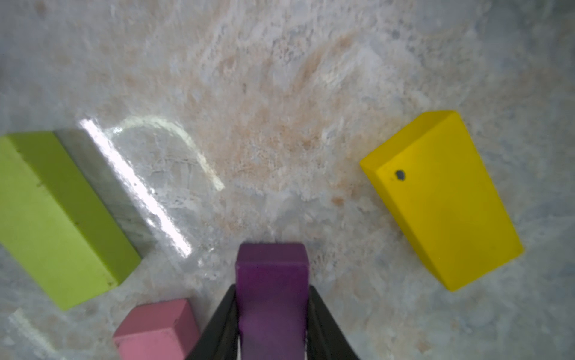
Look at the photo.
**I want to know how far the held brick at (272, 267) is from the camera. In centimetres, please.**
7.8 centimetres.

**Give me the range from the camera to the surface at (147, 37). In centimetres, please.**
7.1 centimetres.

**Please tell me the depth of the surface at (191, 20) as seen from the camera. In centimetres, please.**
7.0 centimetres.

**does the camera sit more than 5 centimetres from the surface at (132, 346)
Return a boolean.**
True

